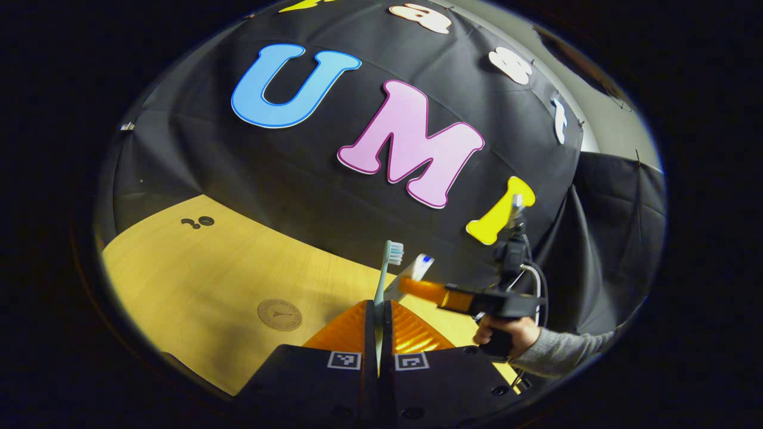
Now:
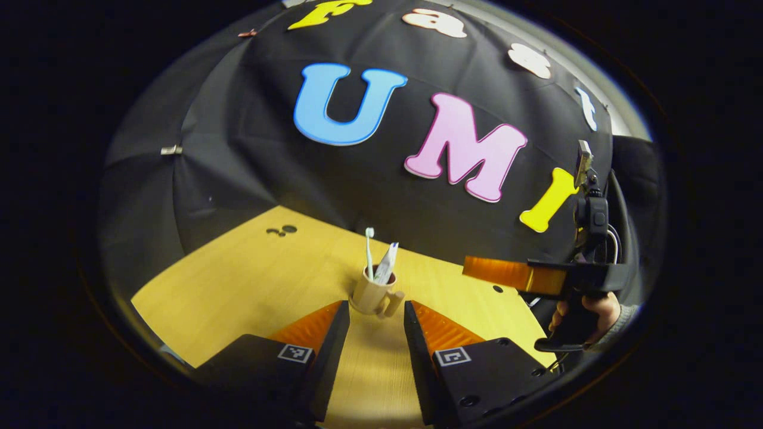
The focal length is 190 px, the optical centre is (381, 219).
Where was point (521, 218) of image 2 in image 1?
[467, 228]
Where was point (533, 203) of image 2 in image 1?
[483, 213]
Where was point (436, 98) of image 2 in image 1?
[389, 85]
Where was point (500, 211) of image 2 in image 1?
[444, 219]
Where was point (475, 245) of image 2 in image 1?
[412, 253]
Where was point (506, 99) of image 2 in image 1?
[470, 97]
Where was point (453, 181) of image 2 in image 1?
[392, 180]
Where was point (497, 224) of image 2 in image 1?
[440, 232]
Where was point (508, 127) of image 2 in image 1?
[465, 126]
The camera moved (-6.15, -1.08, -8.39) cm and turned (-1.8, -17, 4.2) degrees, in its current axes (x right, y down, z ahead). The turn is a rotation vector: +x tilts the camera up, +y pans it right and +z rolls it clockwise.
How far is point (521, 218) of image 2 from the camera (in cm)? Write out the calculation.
Same point in image 1: (467, 228)
Lens distortion: too large to triangulate
Depth ≈ 58.8 cm
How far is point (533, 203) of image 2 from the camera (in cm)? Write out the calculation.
Same point in image 1: (483, 213)
Lens distortion: too large to triangulate
Depth ≈ 55.2 cm
